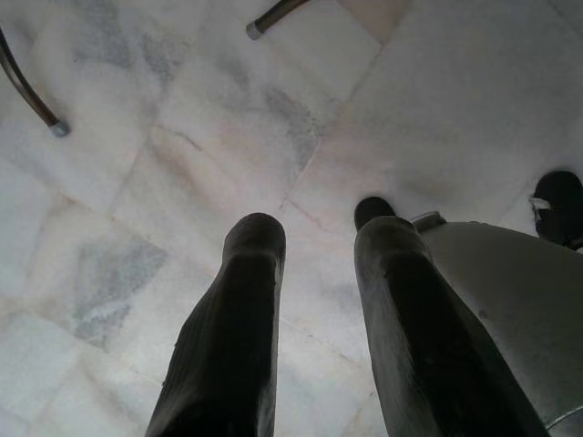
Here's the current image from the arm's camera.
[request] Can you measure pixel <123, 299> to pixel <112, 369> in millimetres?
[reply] About 142mm.
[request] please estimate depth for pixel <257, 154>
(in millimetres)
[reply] Looks like 625mm.
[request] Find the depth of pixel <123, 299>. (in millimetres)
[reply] Estimated at 686mm.
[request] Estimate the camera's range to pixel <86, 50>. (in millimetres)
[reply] That's 656mm.
